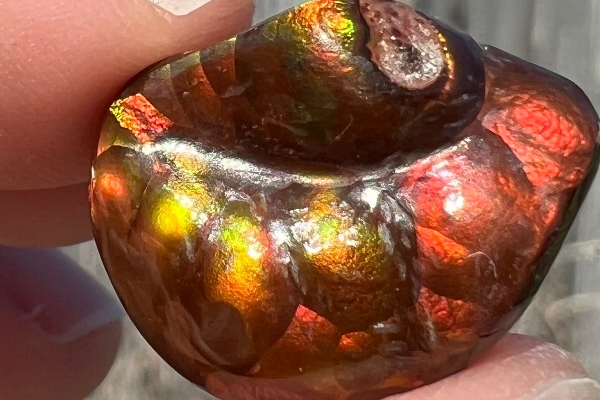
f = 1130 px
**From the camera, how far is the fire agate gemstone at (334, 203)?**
About 5.1 cm.

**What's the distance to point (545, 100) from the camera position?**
About 5.1 cm.

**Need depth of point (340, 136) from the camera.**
About 5.2 cm.

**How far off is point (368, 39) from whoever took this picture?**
About 5.1 cm.

